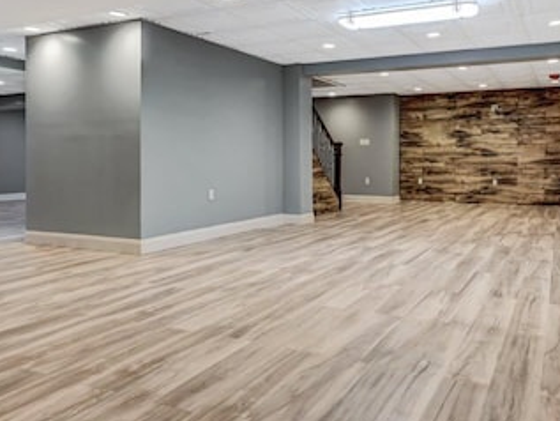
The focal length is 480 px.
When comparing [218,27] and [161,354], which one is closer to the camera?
[161,354]

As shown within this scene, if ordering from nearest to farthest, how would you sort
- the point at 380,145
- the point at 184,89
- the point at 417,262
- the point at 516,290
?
the point at 516,290 → the point at 417,262 → the point at 184,89 → the point at 380,145

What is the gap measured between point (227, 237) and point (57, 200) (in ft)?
6.89

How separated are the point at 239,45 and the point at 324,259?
3.27m

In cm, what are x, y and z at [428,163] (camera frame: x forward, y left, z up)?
(1128, -369, 116)

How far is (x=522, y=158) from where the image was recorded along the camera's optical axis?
10120 millimetres

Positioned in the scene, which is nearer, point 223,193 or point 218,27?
point 218,27

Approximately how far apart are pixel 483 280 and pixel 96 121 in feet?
15.6

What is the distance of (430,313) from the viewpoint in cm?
328

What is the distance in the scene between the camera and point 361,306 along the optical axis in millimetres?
3513

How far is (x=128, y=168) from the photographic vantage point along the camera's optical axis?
5.85 meters

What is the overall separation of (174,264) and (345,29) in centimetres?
325

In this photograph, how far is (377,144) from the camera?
11368 millimetres

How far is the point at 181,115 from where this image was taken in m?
6.18

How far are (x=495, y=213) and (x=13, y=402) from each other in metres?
8.49

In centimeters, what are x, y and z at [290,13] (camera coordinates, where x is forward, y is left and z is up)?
(495, -13, 211)

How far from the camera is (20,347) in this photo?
310 cm

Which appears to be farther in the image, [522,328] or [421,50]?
[421,50]

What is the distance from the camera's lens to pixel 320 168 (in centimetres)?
1027

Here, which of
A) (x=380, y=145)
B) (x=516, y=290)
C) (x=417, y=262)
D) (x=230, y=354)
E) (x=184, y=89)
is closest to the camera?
(x=230, y=354)

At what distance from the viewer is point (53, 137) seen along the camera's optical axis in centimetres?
648

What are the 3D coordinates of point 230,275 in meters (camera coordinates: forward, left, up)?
(4.61, 0.40, -0.56)

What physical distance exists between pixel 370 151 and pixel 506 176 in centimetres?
327
